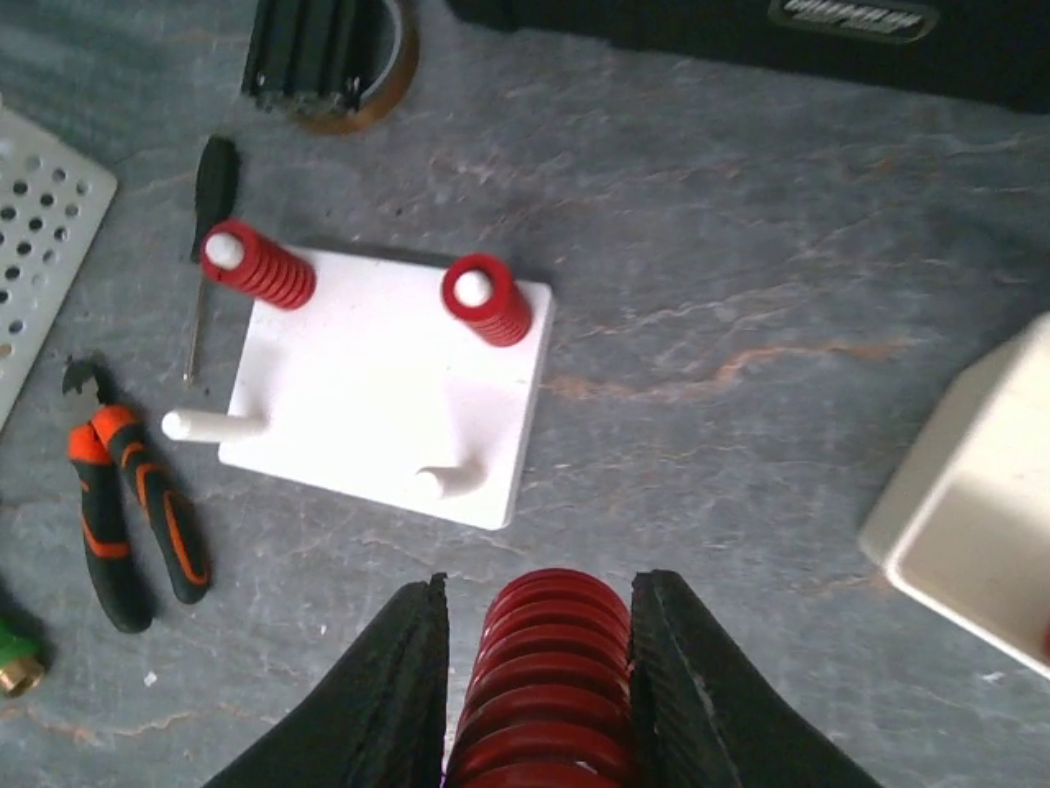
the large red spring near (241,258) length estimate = 6 centimetres
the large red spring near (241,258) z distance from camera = 29 centimetres
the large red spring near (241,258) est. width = 3 centimetres
